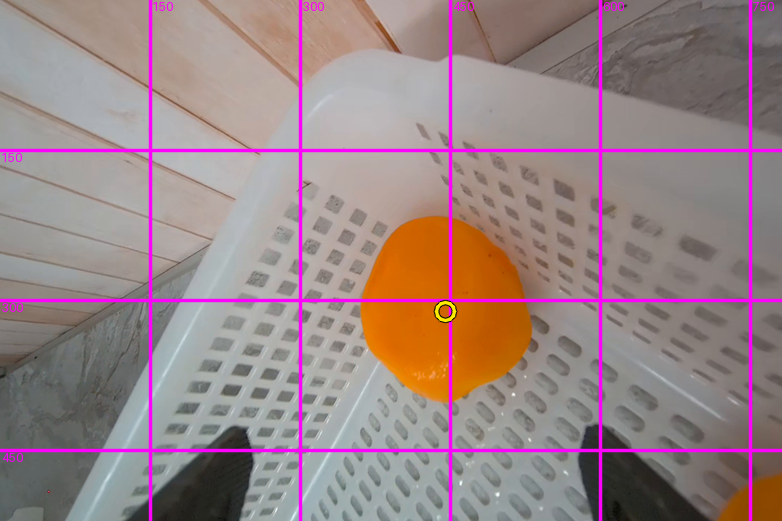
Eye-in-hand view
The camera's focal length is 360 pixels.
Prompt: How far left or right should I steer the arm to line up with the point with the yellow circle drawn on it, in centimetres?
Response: Right 1 centimetre

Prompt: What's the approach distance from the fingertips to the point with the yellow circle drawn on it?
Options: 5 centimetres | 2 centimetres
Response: 5 centimetres

